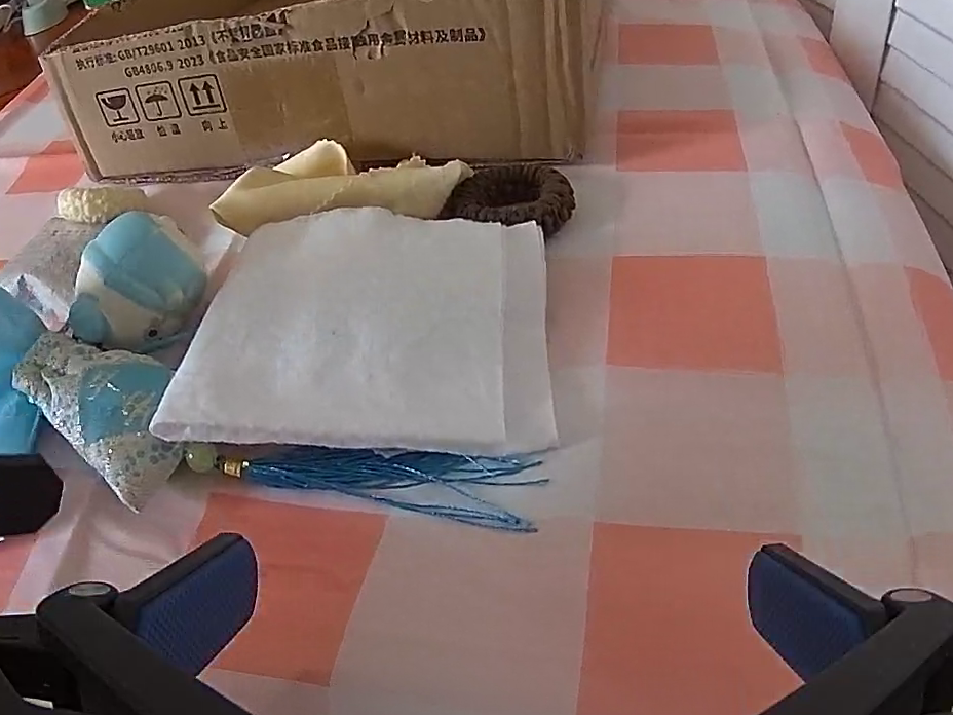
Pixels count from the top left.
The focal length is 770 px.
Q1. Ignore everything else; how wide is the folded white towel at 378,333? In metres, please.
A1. 0.111 m

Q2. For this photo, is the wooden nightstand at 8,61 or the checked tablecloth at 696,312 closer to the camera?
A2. the checked tablecloth

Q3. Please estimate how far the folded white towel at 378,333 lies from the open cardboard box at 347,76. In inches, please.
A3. 5.0 in

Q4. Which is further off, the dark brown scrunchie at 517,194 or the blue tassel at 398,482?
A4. the dark brown scrunchie

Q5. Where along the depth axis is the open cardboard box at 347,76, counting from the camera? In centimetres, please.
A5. 29.2 cm

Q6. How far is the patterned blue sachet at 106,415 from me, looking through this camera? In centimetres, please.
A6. 20.8 cm

